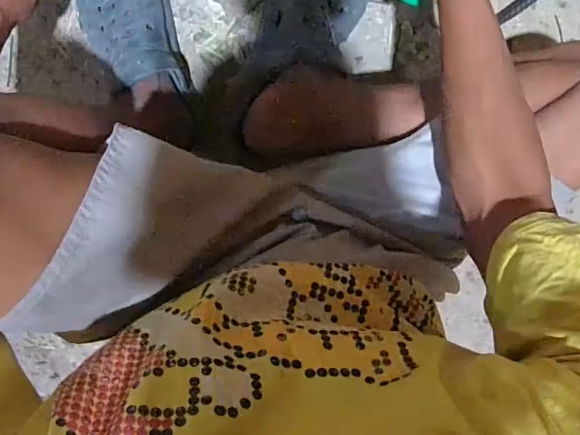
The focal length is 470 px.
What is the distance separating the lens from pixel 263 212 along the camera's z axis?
0.441 m

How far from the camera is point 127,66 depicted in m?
0.480

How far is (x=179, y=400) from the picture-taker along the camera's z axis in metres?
0.238

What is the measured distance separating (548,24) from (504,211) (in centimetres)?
43.9

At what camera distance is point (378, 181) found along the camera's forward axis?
468 millimetres

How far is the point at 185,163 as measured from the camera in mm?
380

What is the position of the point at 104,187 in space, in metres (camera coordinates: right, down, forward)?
(-0.126, -0.016, 0.304)

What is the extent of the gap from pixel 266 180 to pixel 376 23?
297mm

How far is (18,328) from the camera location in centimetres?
26.5

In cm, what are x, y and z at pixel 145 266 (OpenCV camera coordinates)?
(-10.5, 3.9, 33.6)

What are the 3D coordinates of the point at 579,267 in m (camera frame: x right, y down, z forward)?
(0.197, 0.043, 0.283)

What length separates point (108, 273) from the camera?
308mm

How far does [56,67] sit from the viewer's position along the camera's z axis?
0.571 metres

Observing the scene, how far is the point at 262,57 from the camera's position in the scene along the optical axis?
53.3cm
